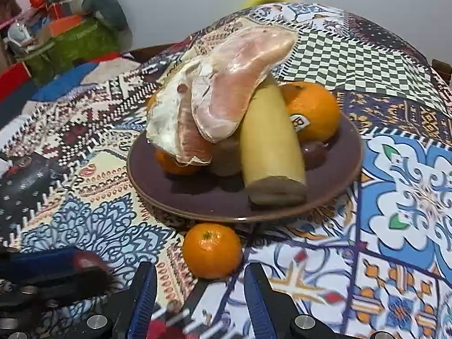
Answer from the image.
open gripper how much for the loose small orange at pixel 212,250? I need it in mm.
34 mm

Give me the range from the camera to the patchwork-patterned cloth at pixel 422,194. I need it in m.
0.159 m

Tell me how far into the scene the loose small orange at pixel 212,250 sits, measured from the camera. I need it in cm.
14.6 cm

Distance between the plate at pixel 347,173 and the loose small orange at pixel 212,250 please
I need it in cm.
10.2 cm

